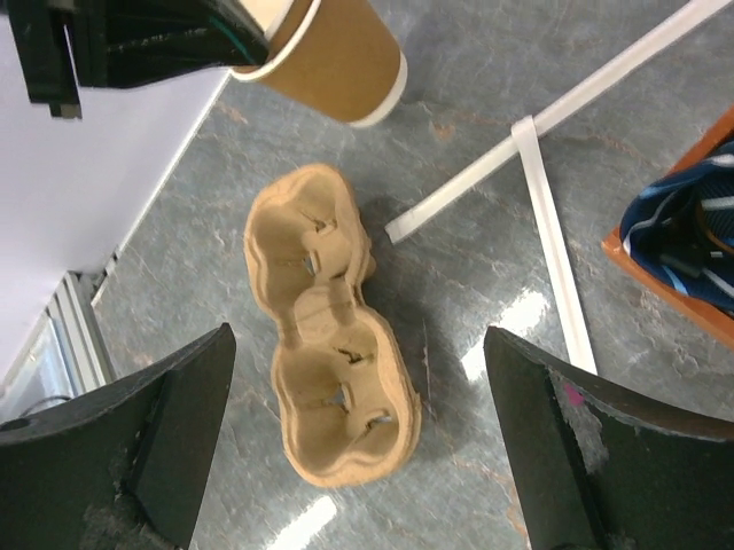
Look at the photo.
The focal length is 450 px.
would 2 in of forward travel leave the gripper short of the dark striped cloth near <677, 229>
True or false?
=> true
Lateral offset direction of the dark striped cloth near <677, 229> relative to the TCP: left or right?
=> right
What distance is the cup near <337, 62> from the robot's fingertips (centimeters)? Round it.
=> approximately 17 cm
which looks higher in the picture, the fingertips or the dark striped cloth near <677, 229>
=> the dark striped cloth near <677, 229>
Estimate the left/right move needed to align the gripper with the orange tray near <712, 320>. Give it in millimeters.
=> right by 144 mm
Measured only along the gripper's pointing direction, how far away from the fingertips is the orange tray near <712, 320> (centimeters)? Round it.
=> approximately 2 cm
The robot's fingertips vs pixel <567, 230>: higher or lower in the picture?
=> lower
